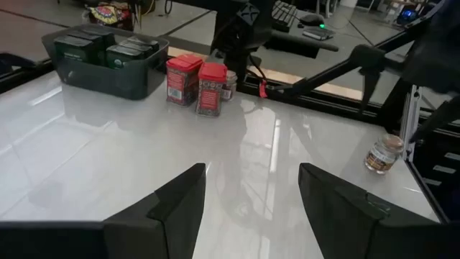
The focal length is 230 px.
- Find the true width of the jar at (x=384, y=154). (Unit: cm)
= 4.0
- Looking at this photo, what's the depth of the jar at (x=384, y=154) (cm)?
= 37.0
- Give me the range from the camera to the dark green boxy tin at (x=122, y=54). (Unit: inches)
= 15.7
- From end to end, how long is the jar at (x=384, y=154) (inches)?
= 2.8
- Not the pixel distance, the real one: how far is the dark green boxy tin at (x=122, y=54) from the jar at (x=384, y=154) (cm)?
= 46.6
